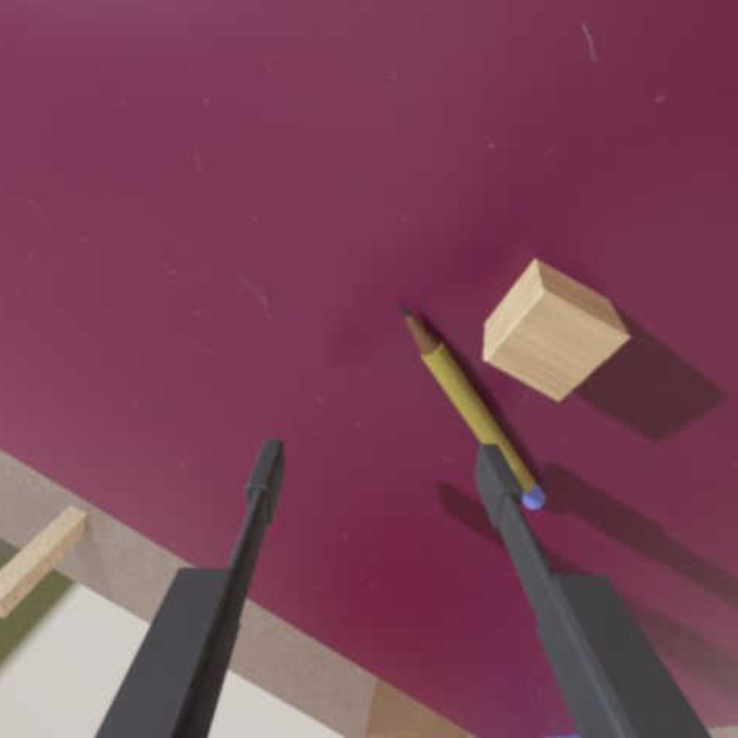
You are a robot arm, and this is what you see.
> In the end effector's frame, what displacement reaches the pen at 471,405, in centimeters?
Right: 4.0 cm / up: 2.3 cm / forward: 0.9 cm
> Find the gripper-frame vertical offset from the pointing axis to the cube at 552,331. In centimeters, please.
Up: 6.7 cm
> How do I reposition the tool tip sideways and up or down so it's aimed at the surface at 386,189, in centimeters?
Right: 0.1 cm / up: 10.8 cm
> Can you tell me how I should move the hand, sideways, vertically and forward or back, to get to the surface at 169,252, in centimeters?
Left: 10.0 cm / up: 8.2 cm / forward: 4.9 cm
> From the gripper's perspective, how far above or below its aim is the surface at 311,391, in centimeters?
Up: 1.2 cm
